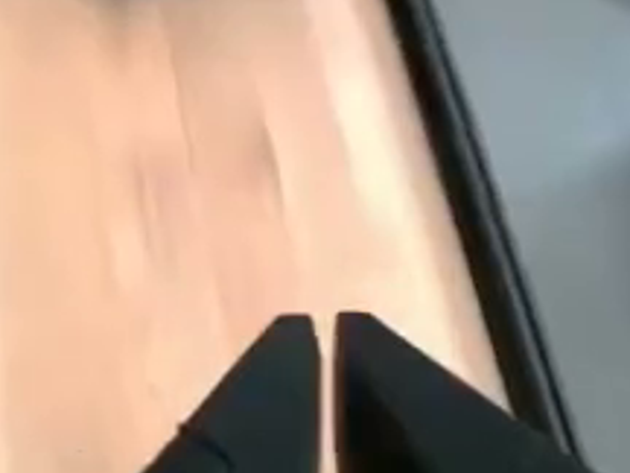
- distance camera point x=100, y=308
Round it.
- From where the picture was taken, point x=100, y=308 is about 0.34 m away.
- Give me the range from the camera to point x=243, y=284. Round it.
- Point x=243, y=284 sits 0.39 m from the camera.
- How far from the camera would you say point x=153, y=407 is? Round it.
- The camera's distance to point x=153, y=407 comes out to 0.34 m.
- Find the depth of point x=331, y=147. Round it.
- Seen from the camera, point x=331, y=147 lies at a depth of 0.47 m.
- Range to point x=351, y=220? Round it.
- From the lens, point x=351, y=220 is about 0.45 m away.
